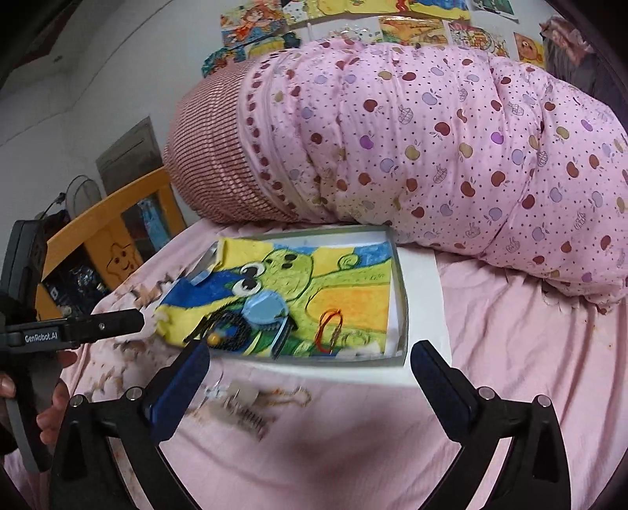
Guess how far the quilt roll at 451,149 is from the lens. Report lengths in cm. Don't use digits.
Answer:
twenty-three centimetres
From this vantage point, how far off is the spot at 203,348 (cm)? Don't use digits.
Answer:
ten centimetres
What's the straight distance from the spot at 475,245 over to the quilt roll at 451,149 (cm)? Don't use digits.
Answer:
fourteen centimetres
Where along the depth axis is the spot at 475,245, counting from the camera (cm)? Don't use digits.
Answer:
twenty-nine centimetres
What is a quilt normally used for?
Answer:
A quilt is normally used to keep someone warm in bed.
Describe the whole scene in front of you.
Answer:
I'm looking at a bed with a pink sheet, where a thick rolled quilt with a spotted pattern lies across the far side. In front of it is a shallow tray with a colourful cartoon-like picture and a few small items inside, and a bunch of keys lies on the sheet nearby. Colourful pictures hang on the wall behind, and a person's hand holds a black device at the left.
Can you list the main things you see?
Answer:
I see a rolled-up quilt, a shallow tray with small items in it, some keys, a wooden headboard, pictures on the wall, a hand on a black device, and gripper fingers.
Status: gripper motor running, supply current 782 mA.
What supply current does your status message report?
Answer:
782 mA
